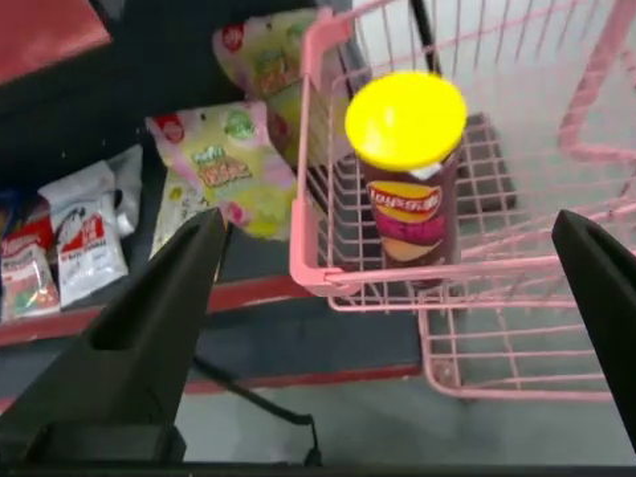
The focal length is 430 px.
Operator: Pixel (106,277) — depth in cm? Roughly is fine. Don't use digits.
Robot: seventy-two centimetres
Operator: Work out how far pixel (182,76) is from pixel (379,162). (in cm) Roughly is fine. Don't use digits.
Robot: fifty-four centimetres
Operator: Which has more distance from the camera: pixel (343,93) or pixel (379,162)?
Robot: pixel (343,93)
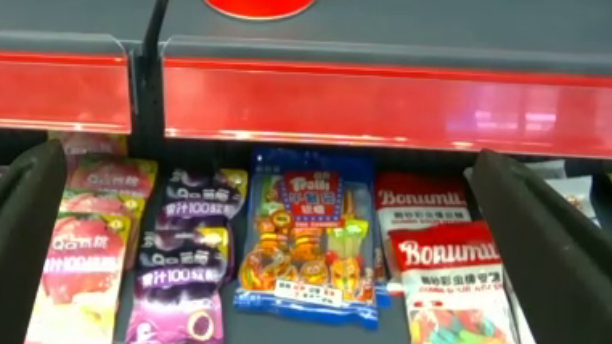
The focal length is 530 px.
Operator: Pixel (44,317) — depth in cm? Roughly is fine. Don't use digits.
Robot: fifty-five centimetres
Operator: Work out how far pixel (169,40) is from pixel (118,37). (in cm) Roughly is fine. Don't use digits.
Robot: three centimetres
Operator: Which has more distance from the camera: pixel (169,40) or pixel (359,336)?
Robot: pixel (359,336)
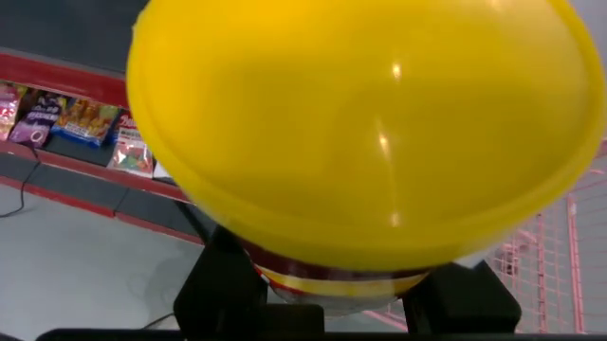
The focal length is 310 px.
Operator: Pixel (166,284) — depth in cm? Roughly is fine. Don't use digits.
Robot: one hundred fourteen centimetres
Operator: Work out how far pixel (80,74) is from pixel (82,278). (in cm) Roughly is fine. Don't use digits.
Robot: one hundred nine centimetres
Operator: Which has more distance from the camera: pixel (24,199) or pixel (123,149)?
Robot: pixel (24,199)
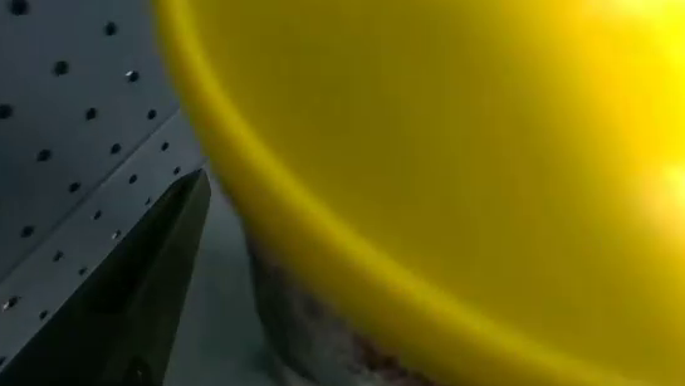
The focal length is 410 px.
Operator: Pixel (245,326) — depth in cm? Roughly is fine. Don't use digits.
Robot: twenty-two centimetres
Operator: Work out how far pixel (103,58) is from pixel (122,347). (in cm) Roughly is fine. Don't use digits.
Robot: fourteen centimetres
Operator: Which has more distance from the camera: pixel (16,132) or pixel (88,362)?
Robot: pixel (16,132)
